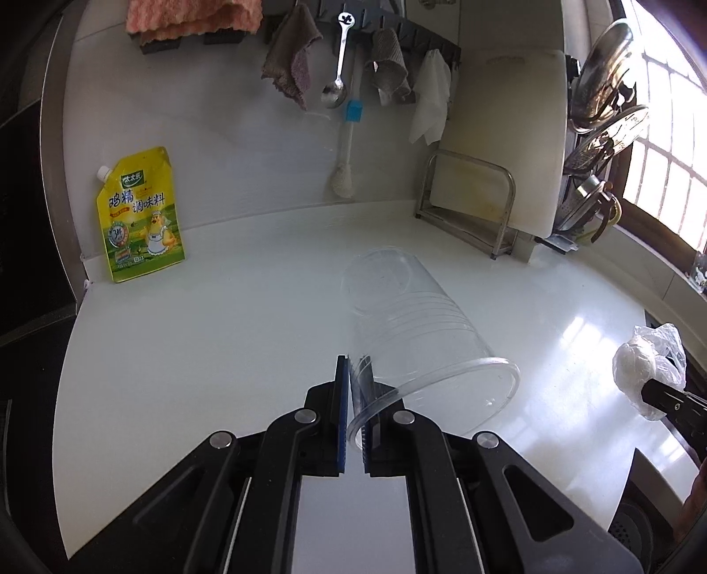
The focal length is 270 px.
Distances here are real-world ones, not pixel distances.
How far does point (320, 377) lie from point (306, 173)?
1.139ft

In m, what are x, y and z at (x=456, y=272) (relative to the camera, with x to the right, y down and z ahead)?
(0.157, -0.035, 0.393)

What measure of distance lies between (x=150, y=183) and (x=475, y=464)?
0.43 meters

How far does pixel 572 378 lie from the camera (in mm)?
224

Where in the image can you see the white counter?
[220,330]

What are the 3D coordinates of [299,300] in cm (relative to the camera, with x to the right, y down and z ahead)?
(-6.0, 0.6, 29.9)

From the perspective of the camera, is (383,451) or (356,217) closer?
(383,451)

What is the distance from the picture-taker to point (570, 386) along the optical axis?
8.44 inches

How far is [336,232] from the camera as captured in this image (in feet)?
1.55

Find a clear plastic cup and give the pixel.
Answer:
[411, 326]

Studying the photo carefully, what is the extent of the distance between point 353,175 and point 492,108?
314 mm

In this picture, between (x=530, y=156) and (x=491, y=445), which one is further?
(x=530, y=156)

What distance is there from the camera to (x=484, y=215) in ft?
1.48

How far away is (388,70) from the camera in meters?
0.30

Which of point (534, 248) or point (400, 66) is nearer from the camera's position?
point (400, 66)

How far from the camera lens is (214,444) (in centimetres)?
6.2

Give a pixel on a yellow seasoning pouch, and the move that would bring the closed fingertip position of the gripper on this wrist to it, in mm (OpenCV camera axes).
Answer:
(141, 216), offset (-298, -145, 151)

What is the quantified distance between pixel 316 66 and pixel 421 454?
18.09 inches

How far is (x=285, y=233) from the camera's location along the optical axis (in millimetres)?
445

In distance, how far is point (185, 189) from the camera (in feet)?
1.06
